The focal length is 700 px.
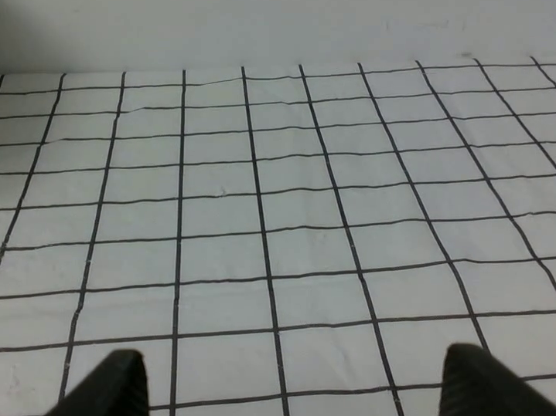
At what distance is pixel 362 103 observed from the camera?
1.775 feet

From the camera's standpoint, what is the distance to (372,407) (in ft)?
1.006

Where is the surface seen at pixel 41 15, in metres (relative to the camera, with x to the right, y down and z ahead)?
(-0.189, -0.154, 0.563)

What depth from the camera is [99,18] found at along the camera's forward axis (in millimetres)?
567

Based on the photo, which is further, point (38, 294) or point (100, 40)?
point (100, 40)

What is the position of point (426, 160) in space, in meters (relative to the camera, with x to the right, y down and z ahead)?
(0.100, -0.032, 0.474)

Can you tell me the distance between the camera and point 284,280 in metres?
0.374

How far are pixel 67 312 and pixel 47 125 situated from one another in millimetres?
208

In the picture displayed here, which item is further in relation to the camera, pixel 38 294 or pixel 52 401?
pixel 38 294

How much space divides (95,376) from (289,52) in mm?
515

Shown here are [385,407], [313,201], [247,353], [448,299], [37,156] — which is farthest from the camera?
[37,156]

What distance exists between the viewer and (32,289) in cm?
36.9

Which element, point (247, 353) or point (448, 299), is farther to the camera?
point (448, 299)

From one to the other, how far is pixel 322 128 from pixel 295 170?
6.0 centimetres

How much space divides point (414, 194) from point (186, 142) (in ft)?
0.539

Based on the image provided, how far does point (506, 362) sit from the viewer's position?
1.072ft

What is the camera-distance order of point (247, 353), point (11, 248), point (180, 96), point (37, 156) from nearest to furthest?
point (247, 353) → point (11, 248) → point (37, 156) → point (180, 96)

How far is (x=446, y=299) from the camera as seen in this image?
1.188 feet

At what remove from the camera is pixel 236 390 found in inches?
12.34

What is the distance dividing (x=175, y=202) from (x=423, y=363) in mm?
185

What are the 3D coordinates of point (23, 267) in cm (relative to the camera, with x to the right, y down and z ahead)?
(-13.9, 3.3, 38.4)

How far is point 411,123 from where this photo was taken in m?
0.516

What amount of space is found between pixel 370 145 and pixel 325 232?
4.22 inches
